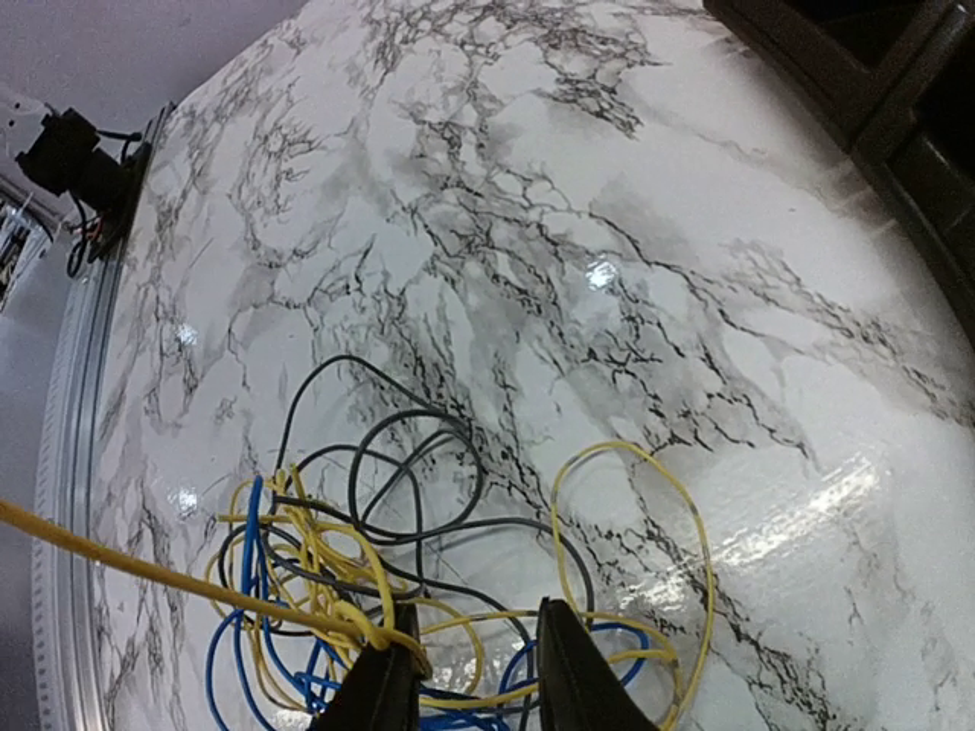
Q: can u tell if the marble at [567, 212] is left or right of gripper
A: right
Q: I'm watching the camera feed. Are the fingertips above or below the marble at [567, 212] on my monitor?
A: Below
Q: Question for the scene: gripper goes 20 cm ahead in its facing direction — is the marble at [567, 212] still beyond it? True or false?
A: False
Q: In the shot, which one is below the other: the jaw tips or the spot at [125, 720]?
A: The spot at [125, 720]
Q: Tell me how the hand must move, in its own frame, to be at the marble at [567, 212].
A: 3.8 cm to the right, 5.2 cm up and 15.2 cm forward
